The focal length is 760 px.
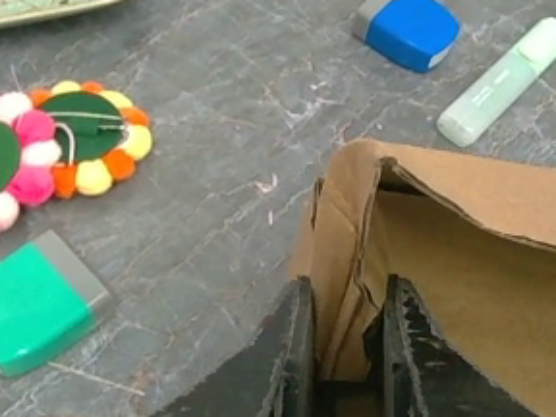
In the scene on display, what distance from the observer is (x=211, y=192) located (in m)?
0.376

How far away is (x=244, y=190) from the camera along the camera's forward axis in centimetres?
37.8

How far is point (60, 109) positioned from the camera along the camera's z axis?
0.368 meters

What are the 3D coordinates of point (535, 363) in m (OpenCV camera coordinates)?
(0.055, 0.033, 0.157)

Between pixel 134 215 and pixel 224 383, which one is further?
pixel 134 215

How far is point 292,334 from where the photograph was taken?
114 mm

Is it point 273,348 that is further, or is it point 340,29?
point 340,29

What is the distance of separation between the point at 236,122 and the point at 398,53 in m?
0.103

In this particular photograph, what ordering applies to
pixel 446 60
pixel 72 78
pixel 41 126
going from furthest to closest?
pixel 446 60, pixel 72 78, pixel 41 126

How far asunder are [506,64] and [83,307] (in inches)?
10.43

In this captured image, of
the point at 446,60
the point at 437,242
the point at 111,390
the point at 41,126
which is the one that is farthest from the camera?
the point at 446,60

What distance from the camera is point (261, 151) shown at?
15.42 inches

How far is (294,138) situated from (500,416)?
1.059ft

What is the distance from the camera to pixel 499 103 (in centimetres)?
41.1

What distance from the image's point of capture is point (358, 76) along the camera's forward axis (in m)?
0.425

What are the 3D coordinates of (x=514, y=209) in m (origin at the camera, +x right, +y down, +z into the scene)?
(0.044, 0.000, 0.138)

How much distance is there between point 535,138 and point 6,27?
11.55 inches

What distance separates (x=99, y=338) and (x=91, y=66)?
0.152m

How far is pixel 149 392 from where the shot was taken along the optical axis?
0.322 meters

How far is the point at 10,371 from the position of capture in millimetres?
313

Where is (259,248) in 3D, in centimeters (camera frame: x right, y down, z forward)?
(-0.8, 1.9, 36.3)

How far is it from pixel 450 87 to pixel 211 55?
13.6 centimetres
